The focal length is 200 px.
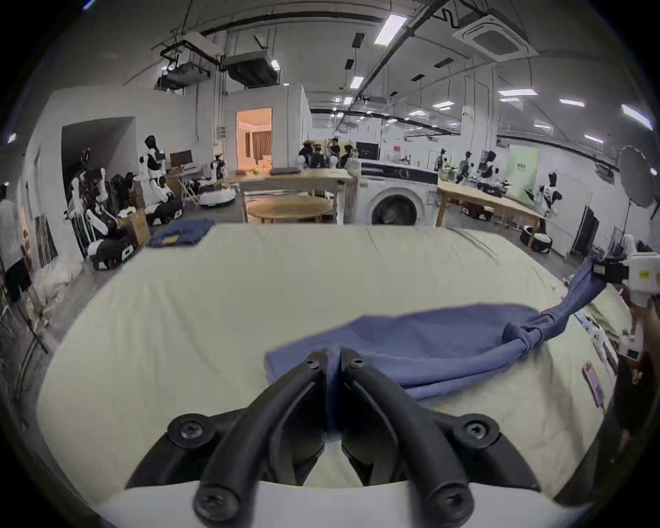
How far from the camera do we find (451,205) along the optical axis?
13.563 ft

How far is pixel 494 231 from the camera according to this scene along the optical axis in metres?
2.84

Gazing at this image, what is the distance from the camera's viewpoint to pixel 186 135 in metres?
3.54

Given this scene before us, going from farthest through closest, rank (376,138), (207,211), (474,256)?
(376,138)
(207,211)
(474,256)

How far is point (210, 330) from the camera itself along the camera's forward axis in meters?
0.33

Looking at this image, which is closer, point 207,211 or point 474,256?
point 474,256

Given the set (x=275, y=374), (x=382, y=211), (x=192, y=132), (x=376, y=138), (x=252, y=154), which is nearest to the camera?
(x=275, y=374)

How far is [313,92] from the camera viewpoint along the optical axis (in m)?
5.70

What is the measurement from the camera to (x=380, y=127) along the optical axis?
6121 millimetres

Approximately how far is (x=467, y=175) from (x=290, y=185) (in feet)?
16.79

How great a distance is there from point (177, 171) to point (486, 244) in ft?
17.44

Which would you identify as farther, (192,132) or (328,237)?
(192,132)

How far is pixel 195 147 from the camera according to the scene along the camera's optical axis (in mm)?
4009

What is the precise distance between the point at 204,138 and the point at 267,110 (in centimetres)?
201.1

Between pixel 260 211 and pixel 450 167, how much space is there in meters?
6.40

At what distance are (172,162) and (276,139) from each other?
2993 mm

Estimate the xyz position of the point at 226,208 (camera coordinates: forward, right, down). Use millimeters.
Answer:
(3048, -1830, -980)

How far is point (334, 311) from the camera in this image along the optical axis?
0.40m

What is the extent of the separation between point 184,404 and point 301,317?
27.4 cm

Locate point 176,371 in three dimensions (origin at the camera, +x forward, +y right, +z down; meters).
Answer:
(0.237, -0.266, 0.185)

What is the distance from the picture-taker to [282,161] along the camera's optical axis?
5267 millimetres

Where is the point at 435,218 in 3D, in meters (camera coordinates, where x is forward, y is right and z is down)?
(1.343, 0.812, -0.352)

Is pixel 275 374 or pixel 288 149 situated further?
pixel 288 149
